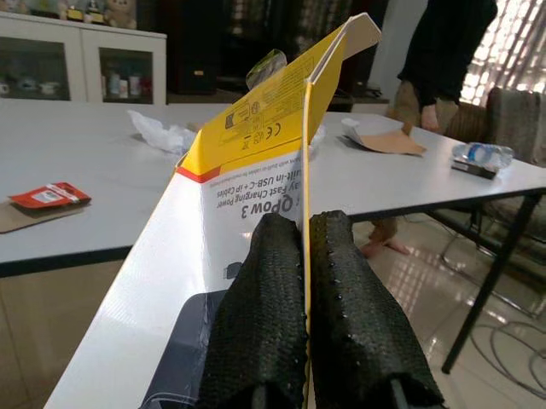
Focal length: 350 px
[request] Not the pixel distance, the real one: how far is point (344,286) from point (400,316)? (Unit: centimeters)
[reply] 1.1 cm
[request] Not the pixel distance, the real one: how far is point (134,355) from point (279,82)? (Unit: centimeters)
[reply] 11.4 cm
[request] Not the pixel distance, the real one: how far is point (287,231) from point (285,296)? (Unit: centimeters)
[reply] 2.4 cm
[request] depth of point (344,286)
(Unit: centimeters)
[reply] 6.4 cm
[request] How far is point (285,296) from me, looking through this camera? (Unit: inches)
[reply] 2.4 in
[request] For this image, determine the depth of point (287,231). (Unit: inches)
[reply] 3.2 in
